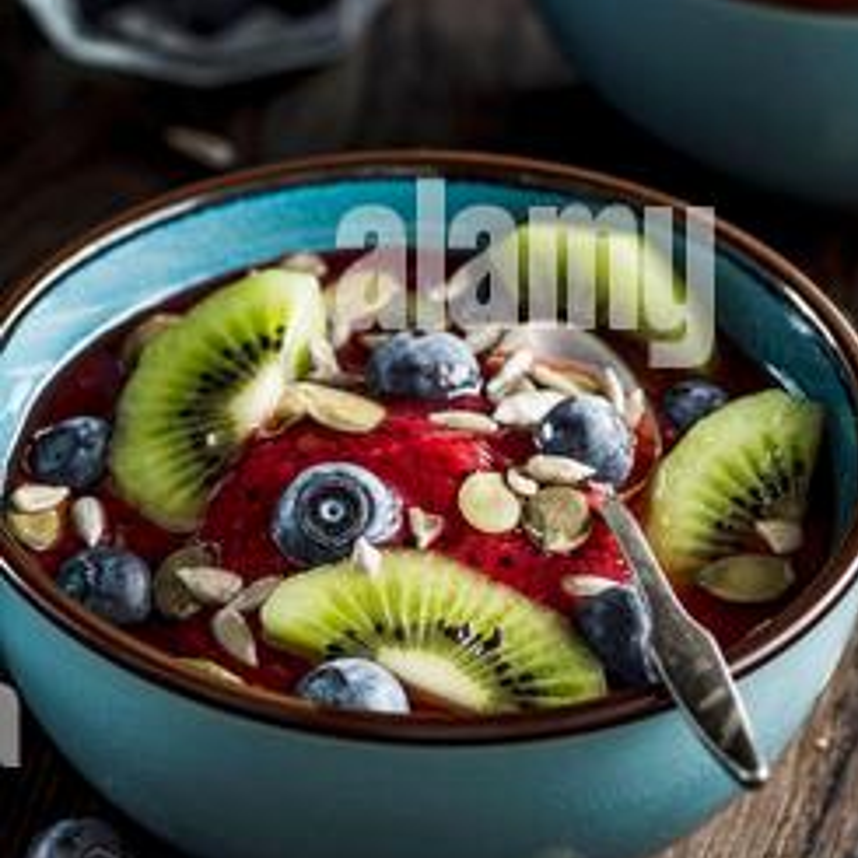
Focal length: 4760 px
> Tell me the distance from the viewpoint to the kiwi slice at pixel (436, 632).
Judging by eye, the kiwi slice at pixel (436, 632) is 659 millimeters from the camera.
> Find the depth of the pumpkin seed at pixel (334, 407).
The pumpkin seed at pixel (334, 407) appears at a camera distance of 692 millimeters.
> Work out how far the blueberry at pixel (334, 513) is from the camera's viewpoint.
The photo places the blueberry at pixel (334, 513) at a depth of 667 millimeters.
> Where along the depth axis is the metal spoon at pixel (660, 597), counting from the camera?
The depth at the metal spoon at pixel (660, 597) is 651 millimeters.
